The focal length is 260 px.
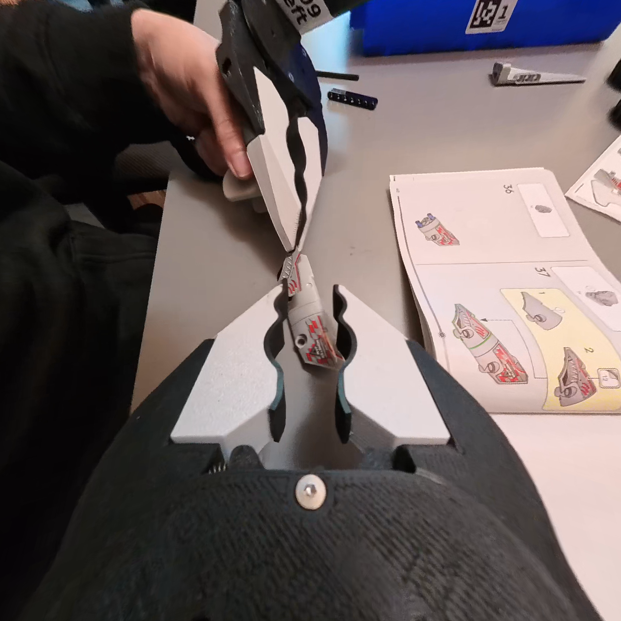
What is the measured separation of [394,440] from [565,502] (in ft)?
0.438

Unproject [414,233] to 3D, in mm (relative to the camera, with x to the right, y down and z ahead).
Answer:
(79, -59, 198)

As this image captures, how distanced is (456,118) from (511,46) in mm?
151

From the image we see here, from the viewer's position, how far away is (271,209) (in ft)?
0.521

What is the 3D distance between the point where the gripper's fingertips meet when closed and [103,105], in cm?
21.6

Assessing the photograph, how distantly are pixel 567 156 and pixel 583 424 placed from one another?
222 mm

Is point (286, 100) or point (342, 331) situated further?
point (286, 100)

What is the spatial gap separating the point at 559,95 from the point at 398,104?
0.155 m

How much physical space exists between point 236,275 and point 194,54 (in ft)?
0.446

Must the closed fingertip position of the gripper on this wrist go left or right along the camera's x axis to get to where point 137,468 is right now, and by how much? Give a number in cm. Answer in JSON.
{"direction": "left", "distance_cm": 3.8}

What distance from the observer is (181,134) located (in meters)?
0.217

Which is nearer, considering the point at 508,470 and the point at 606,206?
the point at 508,470

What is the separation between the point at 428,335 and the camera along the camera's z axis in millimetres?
146

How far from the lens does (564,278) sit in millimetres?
169

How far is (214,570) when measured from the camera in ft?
0.133

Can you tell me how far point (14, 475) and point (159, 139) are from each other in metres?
0.257

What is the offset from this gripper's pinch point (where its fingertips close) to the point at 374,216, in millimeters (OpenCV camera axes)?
(51, -61, 57)

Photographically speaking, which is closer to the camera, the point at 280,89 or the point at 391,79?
the point at 280,89

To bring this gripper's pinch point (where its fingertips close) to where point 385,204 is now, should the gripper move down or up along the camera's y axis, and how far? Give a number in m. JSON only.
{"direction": "up", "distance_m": 0.073}

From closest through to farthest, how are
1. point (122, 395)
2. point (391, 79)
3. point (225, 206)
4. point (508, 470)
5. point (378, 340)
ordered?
point (508, 470), point (378, 340), point (122, 395), point (225, 206), point (391, 79)

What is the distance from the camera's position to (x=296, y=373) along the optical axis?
161 mm

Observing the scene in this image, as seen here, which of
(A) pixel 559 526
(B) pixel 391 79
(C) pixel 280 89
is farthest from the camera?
(B) pixel 391 79

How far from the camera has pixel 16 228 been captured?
183 millimetres

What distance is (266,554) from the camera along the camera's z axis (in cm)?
4.2

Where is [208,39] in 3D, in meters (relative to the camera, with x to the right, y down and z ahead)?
(-0.064, -0.170, 0.164)

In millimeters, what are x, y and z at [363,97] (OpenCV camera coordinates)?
(54, -218, 267)

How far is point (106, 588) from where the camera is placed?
0.127 ft
